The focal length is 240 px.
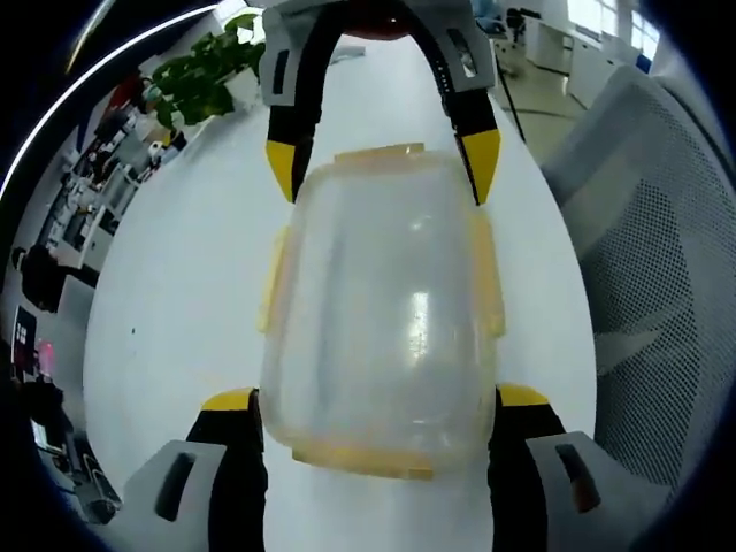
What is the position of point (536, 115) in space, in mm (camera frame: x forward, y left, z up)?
(1282, -1271, 1265)

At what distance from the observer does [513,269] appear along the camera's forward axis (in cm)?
17.1

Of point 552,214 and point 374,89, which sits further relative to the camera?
point 374,89

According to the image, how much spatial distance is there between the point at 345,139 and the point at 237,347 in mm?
274

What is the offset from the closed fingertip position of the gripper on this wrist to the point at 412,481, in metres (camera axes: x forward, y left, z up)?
(0.001, -0.029, -0.094)

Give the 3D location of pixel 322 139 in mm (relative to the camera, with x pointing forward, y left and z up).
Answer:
(293, 71, 188)

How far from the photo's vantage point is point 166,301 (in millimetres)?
251

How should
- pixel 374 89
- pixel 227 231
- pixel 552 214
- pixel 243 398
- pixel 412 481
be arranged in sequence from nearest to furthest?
pixel 243 398
pixel 412 481
pixel 552 214
pixel 227 231
pixel 374 89

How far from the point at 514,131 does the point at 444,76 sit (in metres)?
0.222

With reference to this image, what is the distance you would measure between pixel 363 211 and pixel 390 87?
31.7cm

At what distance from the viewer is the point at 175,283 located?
258mm

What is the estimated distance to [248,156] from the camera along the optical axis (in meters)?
0.330

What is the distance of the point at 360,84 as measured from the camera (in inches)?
14.18

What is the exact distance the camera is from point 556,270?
0.161m

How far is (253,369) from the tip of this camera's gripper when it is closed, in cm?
12.4

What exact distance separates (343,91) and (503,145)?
1.037ft

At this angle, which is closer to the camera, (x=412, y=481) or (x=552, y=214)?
(x=412, y=481)

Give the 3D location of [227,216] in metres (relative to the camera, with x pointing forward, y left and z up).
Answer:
(0.277, 0.197, 0.080)

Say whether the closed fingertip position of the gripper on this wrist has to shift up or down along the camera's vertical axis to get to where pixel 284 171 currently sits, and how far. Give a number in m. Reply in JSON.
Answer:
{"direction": "up", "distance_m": 0.117}

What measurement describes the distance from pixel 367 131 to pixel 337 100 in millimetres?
147

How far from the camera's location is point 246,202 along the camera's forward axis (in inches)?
10.89

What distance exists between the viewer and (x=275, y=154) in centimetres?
12.8

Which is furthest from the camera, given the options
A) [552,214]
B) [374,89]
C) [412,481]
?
[374,89]

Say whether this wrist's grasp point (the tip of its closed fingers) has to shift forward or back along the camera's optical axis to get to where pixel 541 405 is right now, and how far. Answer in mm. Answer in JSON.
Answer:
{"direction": "back", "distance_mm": 52}

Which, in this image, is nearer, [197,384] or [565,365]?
[565,365]

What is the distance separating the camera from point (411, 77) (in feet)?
1.107

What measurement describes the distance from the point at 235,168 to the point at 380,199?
30.5cm
